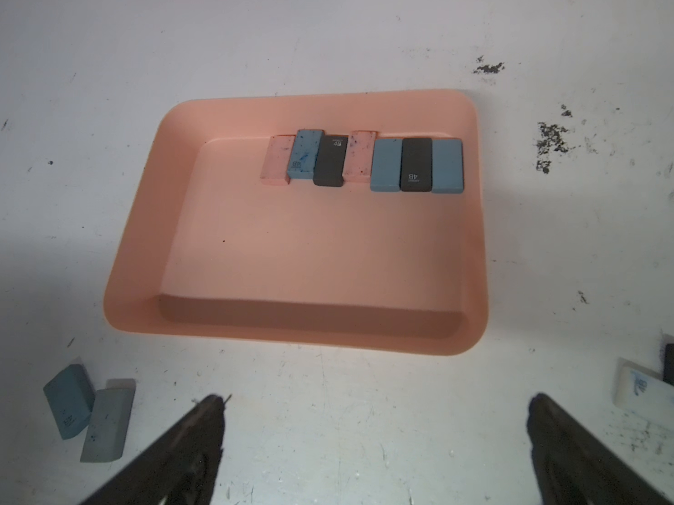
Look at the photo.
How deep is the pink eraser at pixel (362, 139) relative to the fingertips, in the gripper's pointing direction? 21.8cm
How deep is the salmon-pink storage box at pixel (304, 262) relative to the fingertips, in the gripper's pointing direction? 15.5cm
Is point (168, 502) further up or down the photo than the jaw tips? down
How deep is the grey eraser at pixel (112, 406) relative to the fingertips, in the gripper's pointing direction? 8.7cm
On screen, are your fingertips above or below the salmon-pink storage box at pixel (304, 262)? below
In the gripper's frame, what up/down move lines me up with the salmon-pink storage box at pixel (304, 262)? down: 4.4cm
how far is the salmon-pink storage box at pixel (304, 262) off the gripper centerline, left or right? left: 6.1cm
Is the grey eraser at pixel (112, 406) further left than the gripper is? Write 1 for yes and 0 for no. 1
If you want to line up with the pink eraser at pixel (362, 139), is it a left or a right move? left
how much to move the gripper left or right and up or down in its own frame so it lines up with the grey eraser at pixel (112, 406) left: 19.8cm, down: 12.0cm
